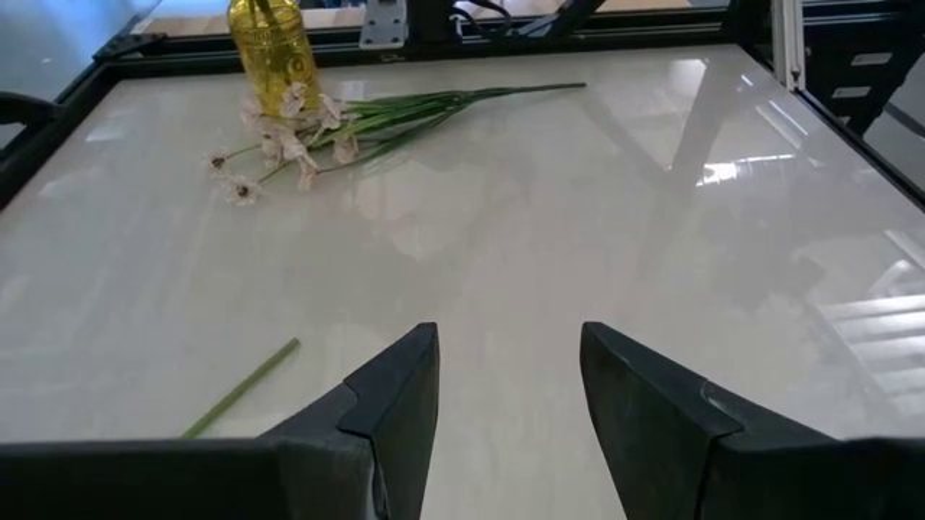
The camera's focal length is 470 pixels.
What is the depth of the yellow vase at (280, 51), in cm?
42.0
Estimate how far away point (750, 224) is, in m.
0.35
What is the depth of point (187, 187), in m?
0.39
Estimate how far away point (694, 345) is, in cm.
27.9
